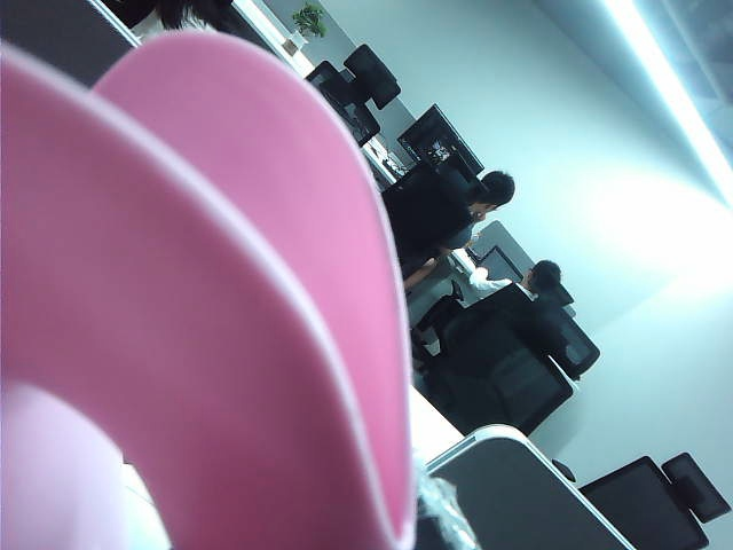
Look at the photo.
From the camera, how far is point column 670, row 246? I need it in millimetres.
roughly 4035 mm
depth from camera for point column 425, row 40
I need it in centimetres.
roughly 417.7 cm
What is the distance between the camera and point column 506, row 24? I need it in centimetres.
roughly 421.6 cm
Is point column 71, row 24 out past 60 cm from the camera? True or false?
false
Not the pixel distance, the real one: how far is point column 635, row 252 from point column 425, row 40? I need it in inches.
roughly 92.6 in
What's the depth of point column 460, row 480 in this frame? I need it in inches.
roughly 21.0 in
